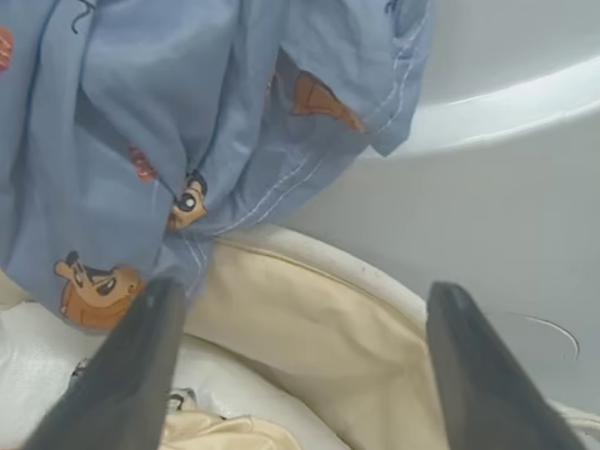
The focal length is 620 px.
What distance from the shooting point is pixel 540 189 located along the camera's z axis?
256mm

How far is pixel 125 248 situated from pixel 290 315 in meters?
0.103

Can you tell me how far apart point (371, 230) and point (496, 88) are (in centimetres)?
9.0

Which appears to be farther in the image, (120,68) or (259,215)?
(259,215)

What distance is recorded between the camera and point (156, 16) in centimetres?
18.6

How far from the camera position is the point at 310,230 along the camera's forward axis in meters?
0.296

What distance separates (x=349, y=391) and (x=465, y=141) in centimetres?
14.8

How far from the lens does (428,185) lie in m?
0.263

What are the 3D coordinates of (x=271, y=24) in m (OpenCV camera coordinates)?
(-0.009, -0.063, 0.194)

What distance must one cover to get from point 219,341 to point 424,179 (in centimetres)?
14.7

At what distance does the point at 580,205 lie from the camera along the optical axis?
26.2 cm

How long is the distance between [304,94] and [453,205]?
3.71 inches

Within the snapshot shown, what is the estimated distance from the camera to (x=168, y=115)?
0.200 m

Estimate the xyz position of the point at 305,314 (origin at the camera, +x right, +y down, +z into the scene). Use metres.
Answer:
(0.002, 0.043, 0.290)

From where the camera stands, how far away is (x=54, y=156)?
195mm

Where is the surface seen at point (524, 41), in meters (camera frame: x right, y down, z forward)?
(0.082, -0.067, 0.222)

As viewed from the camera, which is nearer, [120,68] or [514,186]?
[120,68]

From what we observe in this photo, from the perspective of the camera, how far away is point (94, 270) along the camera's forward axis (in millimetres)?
219

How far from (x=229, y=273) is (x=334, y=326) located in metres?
0.055

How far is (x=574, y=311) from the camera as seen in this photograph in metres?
0.328
